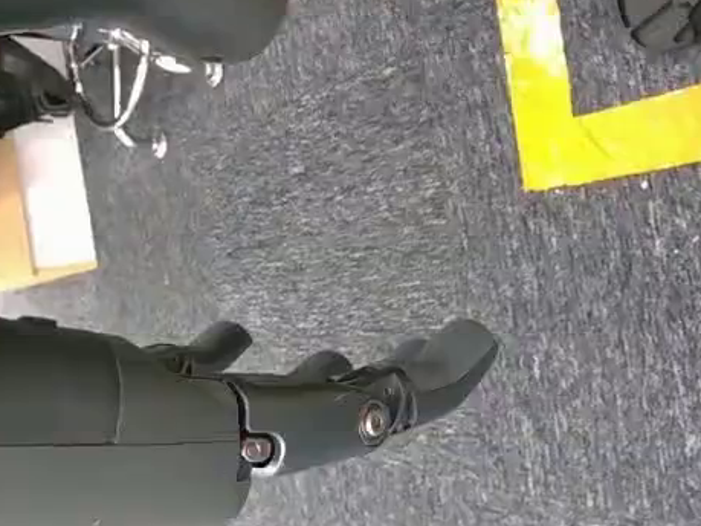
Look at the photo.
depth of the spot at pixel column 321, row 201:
33 inches.
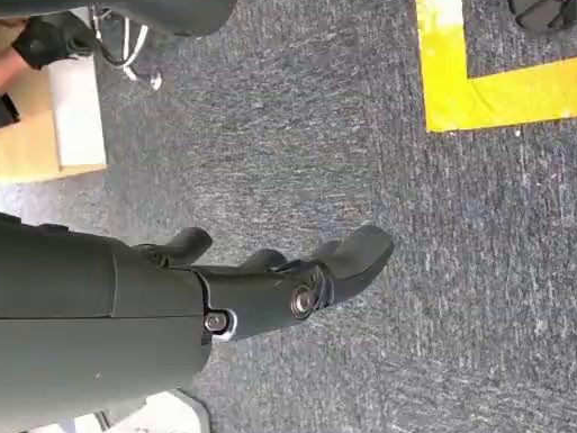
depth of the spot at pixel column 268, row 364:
38 inches.
